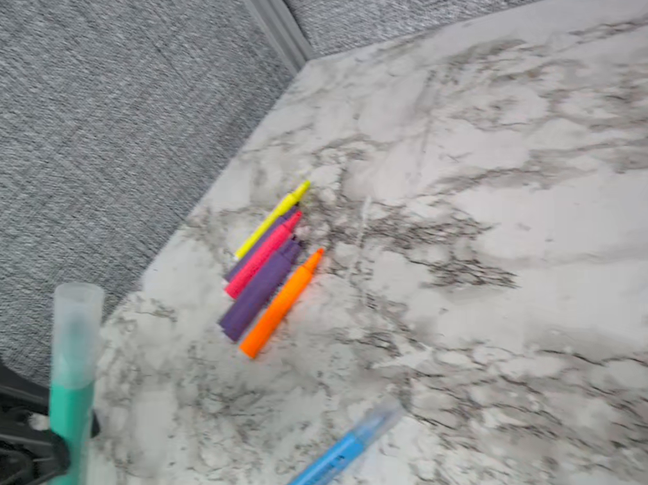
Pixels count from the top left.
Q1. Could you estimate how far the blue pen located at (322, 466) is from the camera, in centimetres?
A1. ~26.4 centimetres

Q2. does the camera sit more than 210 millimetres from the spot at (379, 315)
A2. Yes

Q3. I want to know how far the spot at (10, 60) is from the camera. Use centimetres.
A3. ~60.6 centimetres

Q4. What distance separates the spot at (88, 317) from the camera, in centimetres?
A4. ~15.5 centimetres

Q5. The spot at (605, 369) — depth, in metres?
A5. ~0.217 metres

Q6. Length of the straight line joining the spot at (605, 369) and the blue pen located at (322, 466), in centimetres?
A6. ~17.2 centimetres

